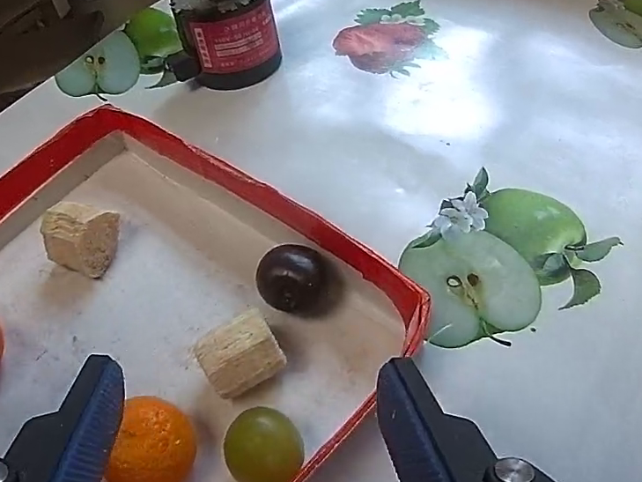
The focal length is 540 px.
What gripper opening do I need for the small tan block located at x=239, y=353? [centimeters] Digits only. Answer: 2.6
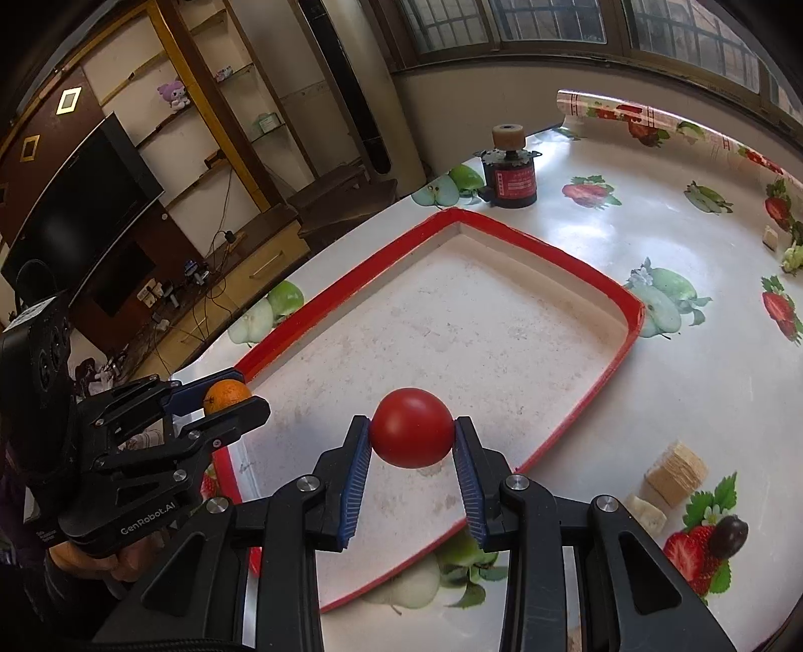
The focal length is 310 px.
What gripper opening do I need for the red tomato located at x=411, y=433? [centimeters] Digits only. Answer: 3.0
